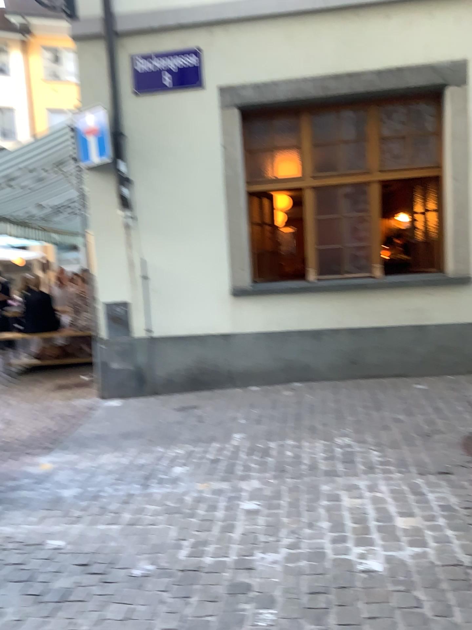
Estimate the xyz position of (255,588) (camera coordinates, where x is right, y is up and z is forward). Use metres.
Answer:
(0.09, -1.17, 2.19)

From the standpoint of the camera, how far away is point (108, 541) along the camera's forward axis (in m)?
2.71

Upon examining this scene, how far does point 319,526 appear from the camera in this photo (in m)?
2.64

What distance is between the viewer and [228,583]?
2.25 m

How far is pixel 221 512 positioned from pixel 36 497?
1.32 metres

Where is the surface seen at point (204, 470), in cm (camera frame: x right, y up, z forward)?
(-21, -110, 357)

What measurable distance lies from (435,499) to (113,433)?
9.12ft

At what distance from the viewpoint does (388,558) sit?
7.59 feet

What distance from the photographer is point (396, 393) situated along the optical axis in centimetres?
487

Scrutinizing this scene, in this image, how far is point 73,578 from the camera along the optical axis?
238 cm

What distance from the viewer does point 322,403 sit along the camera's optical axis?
4.81 m

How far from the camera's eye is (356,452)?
3594mm

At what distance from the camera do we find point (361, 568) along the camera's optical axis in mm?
2258

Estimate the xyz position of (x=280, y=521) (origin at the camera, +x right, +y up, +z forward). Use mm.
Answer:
(237, -1117, 2738)

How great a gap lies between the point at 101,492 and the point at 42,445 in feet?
4.38

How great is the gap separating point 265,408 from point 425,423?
1.45 meters
